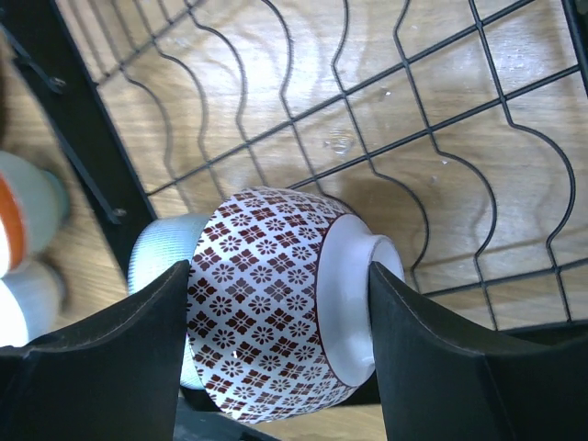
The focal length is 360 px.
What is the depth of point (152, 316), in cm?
9.6
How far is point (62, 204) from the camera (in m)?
0.35
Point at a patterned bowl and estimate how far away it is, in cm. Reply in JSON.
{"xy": [266, 322], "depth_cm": 12.7}
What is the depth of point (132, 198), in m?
0.27
